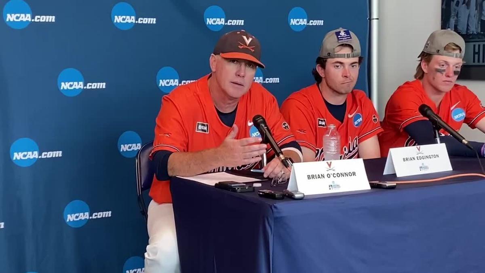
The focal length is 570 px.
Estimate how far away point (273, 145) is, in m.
1.786
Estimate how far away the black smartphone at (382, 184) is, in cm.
164.6
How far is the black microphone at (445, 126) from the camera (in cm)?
210.2
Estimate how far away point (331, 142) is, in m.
2.729
